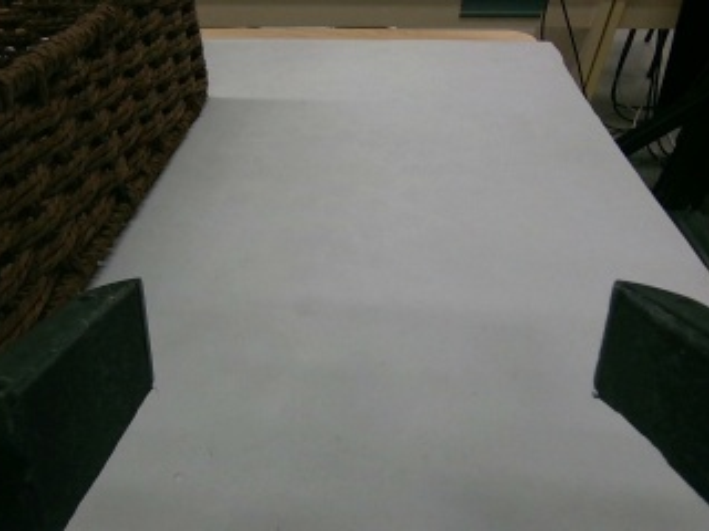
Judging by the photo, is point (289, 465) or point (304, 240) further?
point (304, 240)

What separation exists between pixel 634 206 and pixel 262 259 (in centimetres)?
19.4

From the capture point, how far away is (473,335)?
0.19 metres

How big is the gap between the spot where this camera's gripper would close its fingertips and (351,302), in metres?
0.09

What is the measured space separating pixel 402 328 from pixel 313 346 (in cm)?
3.6

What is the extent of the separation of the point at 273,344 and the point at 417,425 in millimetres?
63

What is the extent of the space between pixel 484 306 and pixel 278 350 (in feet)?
0.29

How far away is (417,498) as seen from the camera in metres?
0.14

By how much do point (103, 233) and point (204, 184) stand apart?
0.07 meters

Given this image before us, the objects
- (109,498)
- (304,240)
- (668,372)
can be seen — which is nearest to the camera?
(668,372)

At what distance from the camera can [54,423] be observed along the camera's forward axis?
59 mm

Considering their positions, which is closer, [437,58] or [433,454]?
[433,454]

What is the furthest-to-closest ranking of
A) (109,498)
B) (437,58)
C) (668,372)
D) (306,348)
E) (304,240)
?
(437,58), (304,240), (306,348), (109,498), (668,372)

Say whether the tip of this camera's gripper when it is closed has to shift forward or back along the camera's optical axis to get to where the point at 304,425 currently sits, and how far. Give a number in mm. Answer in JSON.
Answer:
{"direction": "forward", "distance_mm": 49}

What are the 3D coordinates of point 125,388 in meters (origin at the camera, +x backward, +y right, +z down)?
(-0.078, -0.038, 0.021)

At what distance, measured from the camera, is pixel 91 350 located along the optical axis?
0.222ft

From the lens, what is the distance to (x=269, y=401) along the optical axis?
168mm

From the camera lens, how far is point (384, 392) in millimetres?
172

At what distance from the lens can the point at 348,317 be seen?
19.9cm

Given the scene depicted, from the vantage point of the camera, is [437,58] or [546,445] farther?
[437,58]

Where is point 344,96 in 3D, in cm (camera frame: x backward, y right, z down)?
(-36.2, -0.8, -12.7)

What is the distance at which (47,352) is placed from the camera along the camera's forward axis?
0.197ft

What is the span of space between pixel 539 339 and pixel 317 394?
89 millimetres

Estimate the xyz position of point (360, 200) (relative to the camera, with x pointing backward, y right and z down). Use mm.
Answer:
(-262, 3, -35)

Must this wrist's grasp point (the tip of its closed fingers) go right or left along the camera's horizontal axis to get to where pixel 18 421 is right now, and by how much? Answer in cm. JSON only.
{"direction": "left", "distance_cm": 4.1}

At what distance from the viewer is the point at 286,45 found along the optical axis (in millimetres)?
450

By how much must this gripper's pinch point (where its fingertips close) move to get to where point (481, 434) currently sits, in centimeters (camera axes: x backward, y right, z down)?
(-4.8, 3.9, 4.9)
